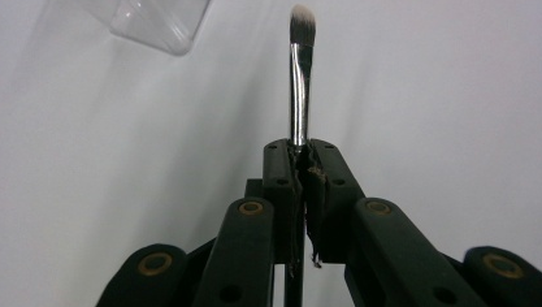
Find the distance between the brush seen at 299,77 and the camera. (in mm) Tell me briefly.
The brush seen at 299,77 sits about 92 mm away.
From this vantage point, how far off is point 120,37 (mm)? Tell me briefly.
That's 186 mm.
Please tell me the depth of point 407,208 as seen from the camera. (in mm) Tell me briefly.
That's 159 mm.
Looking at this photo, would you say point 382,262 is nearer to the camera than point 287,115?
yes
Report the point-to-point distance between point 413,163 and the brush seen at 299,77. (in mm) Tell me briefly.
That's roughly 105 mm.
